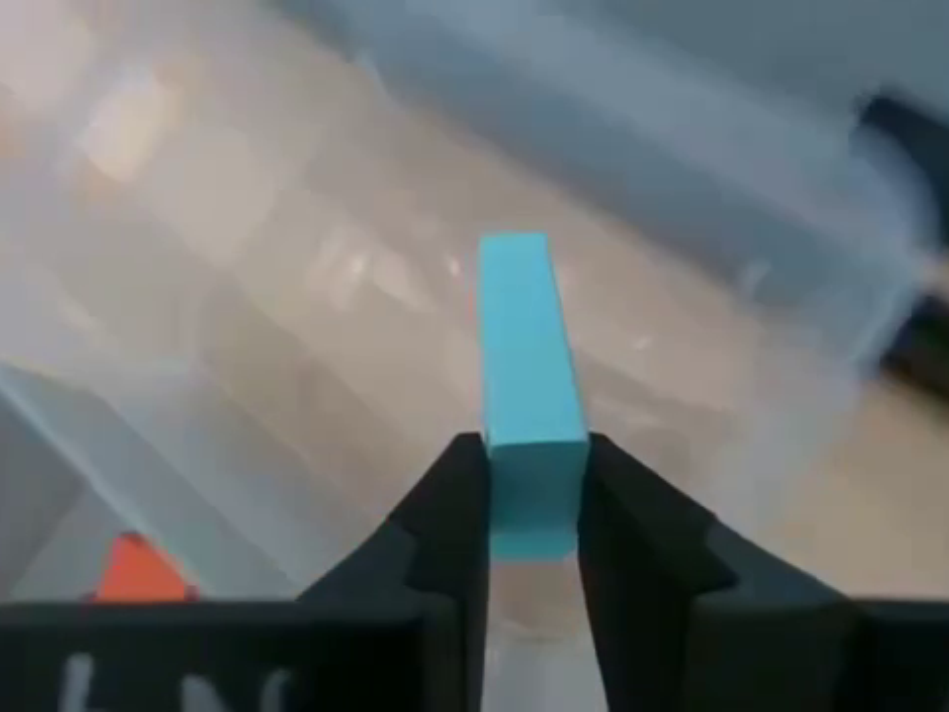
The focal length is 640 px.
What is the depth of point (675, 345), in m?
0.195
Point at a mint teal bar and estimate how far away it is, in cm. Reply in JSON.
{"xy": [522, 339], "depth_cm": 11.2}
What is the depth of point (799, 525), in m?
0.177
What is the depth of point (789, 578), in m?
0.061
